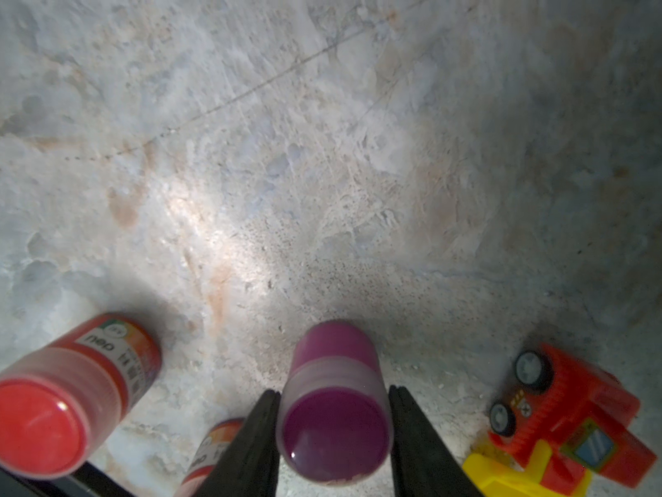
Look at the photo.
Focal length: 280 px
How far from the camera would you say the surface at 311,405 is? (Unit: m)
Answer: 0.075m.
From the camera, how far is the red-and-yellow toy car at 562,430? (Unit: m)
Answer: 0.095m.
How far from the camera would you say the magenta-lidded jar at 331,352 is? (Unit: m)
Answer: 0.088m.
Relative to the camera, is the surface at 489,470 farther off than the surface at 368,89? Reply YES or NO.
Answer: YES.
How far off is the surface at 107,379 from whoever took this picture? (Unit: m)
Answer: 0.086m.
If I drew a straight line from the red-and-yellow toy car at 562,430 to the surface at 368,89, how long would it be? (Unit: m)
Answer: 0.123m.
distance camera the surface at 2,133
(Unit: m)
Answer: 0.090m.
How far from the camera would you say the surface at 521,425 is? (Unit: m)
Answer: 0.103m.
